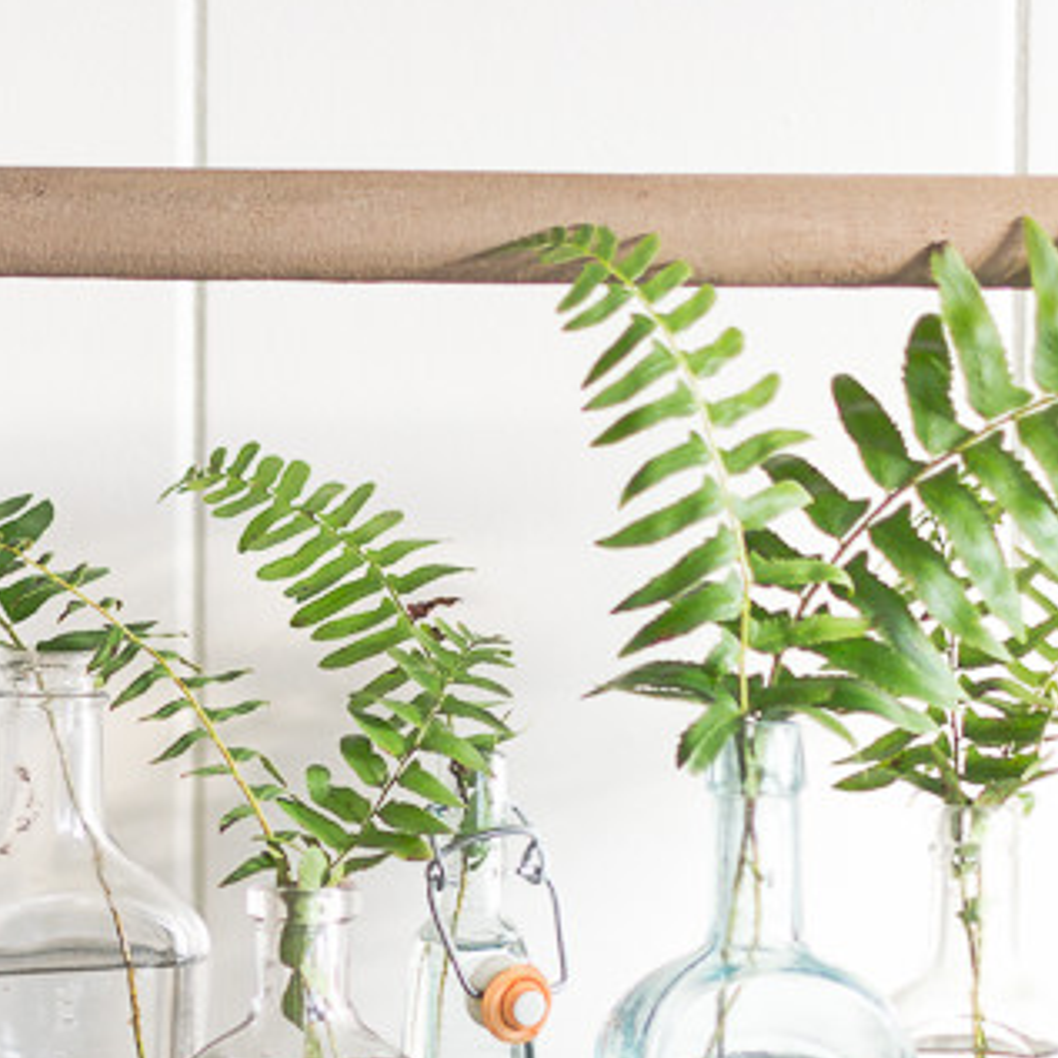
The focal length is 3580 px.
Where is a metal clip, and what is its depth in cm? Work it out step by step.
Pixel: (525, 872)
Endpoints: (482, 992), (488, 826)
Span in the image = sqrt((488 - 482)^2 + (992 - 826)^2) = 166 px
Actual span ≈ 4.7 cm
Distance from the camera = focal length * actual span / span in the image = 3580 * 4.7 / 166 = 101.4 cm
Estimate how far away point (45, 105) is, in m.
1.05
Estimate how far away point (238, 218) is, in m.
0.85
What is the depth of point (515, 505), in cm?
105.7
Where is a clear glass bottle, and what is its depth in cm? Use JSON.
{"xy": [38, 999], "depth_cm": 95.4}
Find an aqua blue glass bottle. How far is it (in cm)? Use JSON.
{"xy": [755, 1049], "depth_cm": 87.6}
